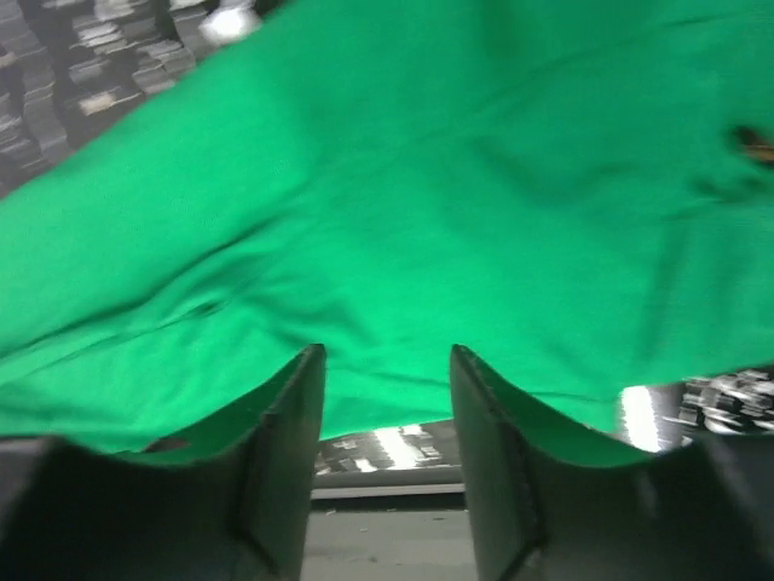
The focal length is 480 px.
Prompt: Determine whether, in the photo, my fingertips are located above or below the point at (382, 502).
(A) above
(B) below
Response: (A)

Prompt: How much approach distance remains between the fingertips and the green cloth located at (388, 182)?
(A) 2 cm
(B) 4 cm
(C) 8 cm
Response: (C)

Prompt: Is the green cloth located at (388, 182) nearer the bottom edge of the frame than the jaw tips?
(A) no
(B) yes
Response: (A)

